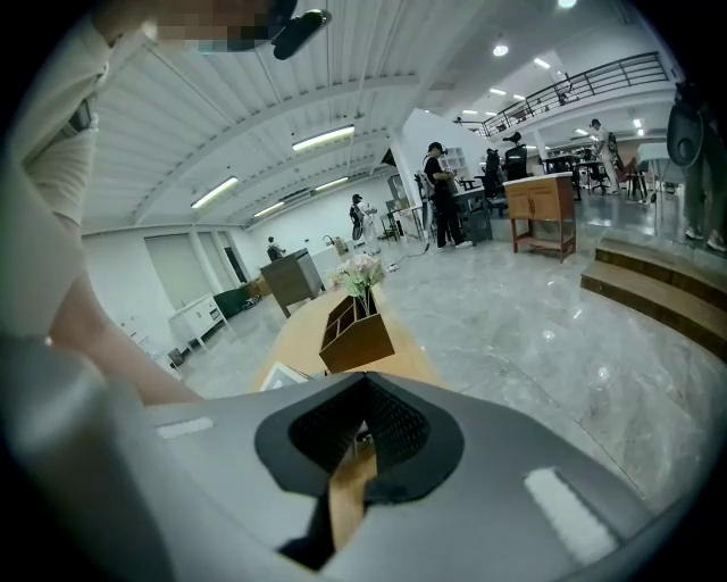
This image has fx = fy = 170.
Need depth of the spot at pixel (331, 150) from the camera. Report lengths in feet. -> 10
How far does the spot at pixel (476, 235) lie from the point of view of this shot (feet)? -> 7
Work out whether the spot at pixel (432, 194) or the spot at pixel (454, 323) is the more distant one. -> spot at pixel (432, 194)
which one closer to camera, the spot at pixel (223, 314) or the spot at pixel (270, 271)? -> spot at pixel (270, 271)
i need the depth for the spot at pixel (261, 330)
Report lengths in feet. -> 7
